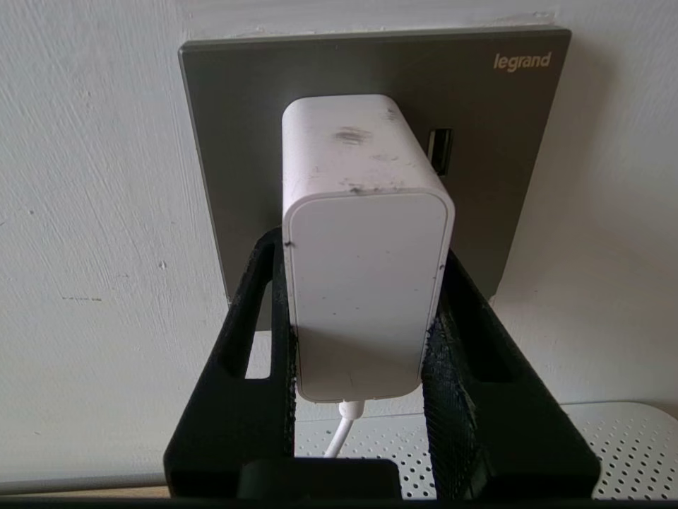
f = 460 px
Taking the top-left corner as the origin, which would have the maximum y pixel coordinate, the dark grey wall socket or the white adapter? Answer: the white adapter
Compared with panning right, does panning the camera left carry more or less chance of the dark grey wall socket blocking the middle of the view? Answer: less
